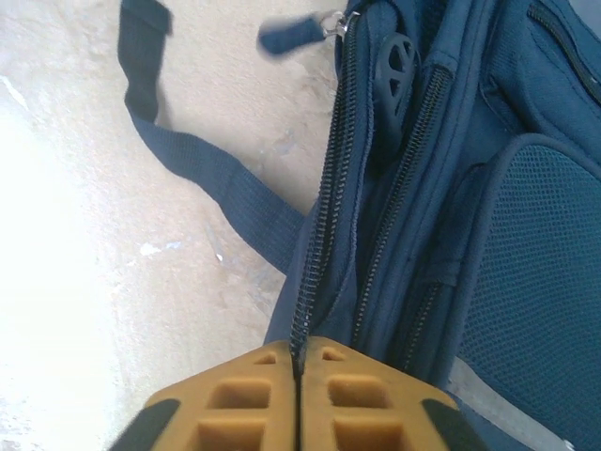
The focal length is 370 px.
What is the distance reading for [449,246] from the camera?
0.424 ft

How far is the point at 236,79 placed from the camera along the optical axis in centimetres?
19.7

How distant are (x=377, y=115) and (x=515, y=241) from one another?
81 mm

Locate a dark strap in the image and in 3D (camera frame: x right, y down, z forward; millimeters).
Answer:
[221, 183], at (-36, -19, 175)

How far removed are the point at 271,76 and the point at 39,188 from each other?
0.129m

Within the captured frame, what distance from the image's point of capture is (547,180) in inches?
6.08

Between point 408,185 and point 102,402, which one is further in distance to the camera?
point 102,402

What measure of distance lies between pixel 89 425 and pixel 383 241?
0.163m

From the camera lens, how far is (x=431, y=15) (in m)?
0.144

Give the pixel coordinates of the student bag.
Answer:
(488, 235)

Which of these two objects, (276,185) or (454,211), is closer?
(454,211)

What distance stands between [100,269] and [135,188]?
43 millimetres

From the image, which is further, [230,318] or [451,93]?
[230,318]

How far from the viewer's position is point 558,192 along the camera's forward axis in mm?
156

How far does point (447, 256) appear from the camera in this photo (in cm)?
12.8

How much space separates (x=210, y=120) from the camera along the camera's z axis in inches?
7.60

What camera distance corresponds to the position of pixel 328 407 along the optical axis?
62 mm

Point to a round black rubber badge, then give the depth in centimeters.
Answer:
(398, 64), 12.2 centimeters

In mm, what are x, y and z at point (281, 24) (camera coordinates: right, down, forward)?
(-9, -110, 204)

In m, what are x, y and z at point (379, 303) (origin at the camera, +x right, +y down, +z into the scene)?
(0.026, 0.026, 0.118)
